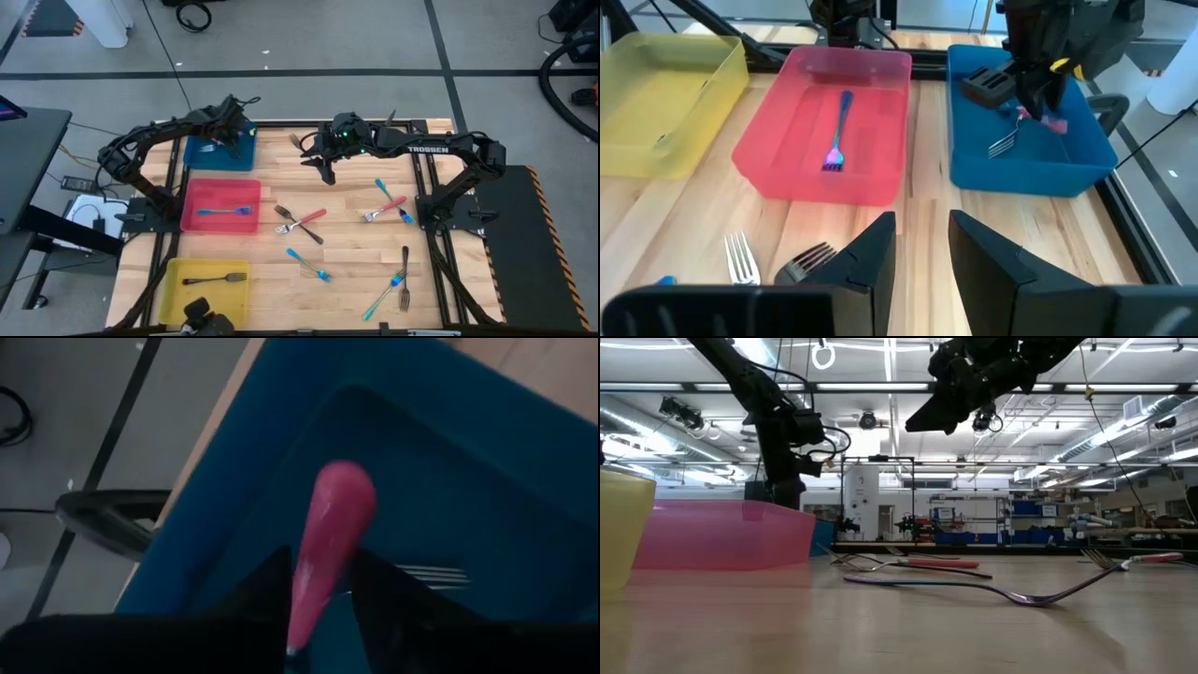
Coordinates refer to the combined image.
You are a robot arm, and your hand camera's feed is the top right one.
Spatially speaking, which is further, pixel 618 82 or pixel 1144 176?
pixel 1144 176

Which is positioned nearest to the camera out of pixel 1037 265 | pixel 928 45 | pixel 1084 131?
pixel 1037 265

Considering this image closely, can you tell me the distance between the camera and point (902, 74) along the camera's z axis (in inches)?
19.28

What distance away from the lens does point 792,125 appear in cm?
44.9

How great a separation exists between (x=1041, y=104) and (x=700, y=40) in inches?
20.80

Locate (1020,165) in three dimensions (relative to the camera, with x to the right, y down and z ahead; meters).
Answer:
(0.137, -0.006, 0.335)

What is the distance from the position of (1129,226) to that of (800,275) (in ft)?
1.189

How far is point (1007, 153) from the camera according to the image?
427 mm

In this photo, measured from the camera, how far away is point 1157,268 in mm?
307

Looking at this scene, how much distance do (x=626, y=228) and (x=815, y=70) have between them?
0.331 m

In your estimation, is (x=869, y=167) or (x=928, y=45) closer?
(x=869, y=167)

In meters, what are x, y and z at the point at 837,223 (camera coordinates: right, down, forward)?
(-0.068, 0.061, 0.349)

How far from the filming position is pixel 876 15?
0.563 metres

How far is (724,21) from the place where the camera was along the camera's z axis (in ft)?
1.589

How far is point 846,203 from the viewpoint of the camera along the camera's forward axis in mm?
361

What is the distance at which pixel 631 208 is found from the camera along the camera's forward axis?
1.152 ft

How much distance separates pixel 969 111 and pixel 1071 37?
0.219m
